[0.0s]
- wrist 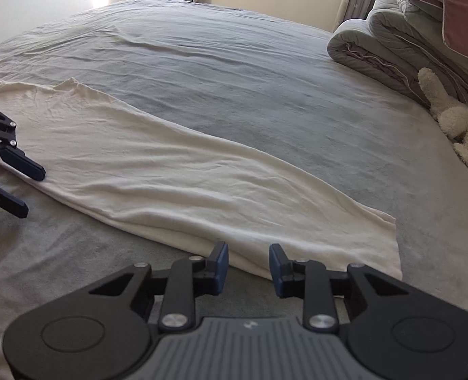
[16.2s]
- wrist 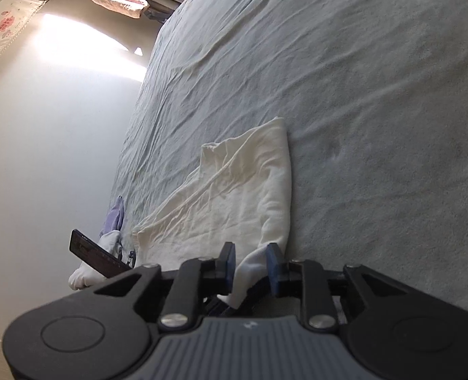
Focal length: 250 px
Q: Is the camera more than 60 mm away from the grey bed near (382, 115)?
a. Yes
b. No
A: a
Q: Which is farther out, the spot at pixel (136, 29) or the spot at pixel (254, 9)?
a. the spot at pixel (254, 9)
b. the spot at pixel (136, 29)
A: b
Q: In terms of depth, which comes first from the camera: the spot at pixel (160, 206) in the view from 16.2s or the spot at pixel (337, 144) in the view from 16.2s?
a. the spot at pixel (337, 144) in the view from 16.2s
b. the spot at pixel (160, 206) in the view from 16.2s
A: a
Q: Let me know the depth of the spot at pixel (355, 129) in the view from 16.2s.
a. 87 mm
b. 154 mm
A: b
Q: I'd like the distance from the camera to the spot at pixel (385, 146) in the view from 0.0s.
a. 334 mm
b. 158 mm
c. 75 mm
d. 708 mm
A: a
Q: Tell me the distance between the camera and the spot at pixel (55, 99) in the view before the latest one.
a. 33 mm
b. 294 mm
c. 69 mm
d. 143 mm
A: b
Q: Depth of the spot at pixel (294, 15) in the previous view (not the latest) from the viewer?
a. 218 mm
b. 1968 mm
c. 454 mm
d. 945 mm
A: b
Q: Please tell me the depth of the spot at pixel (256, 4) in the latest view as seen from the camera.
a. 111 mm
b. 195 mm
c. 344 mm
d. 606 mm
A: c
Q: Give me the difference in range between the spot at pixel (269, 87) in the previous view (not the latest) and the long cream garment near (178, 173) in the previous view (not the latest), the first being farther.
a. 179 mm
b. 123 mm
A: a
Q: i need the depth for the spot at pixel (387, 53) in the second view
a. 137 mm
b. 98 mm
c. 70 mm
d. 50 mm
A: a
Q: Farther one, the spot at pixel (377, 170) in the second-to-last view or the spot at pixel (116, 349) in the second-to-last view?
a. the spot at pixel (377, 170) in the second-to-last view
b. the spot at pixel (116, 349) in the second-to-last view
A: a
